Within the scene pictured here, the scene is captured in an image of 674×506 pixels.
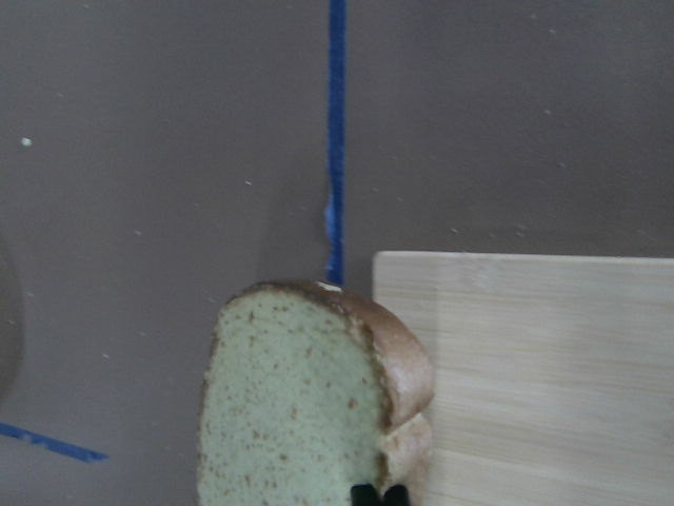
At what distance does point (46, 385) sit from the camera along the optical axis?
0.37 metres

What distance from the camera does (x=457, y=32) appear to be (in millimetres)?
236

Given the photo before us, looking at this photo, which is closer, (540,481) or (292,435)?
(292,435)

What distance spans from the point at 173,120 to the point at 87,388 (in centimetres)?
20.5

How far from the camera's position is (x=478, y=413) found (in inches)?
8.91

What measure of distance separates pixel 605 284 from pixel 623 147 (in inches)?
2.39

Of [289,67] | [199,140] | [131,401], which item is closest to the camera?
[289,67]

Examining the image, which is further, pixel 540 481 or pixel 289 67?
pixel 289 67

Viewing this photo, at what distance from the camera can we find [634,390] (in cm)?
20.0

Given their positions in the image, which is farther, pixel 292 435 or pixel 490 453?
pixel 490 453

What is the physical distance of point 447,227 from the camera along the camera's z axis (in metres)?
0.24

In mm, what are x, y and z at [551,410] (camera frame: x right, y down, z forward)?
(93, 70, 213)

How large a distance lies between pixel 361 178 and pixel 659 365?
0.16 metres

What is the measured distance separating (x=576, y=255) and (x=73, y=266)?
33.1 cm

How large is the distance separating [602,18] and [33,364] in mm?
435

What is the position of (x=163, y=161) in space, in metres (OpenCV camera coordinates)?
(-0.113, -0.058, 0.315)

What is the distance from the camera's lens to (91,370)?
0.35 metres

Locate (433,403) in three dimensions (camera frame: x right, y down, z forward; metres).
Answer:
(0.046, 0.073, 0.234)

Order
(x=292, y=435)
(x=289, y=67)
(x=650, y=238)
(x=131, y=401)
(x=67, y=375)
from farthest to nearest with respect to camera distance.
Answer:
1. (x=67, y=375)
2. (x=131, y=401)
3. (x=289, y=67)
4. (x=650, y=238)
5. (x=292, y=435)

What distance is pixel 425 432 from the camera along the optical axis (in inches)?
6.71

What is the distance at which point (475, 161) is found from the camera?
0.24m

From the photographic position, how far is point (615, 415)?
0.667ft

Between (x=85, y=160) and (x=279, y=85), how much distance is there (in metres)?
0.16
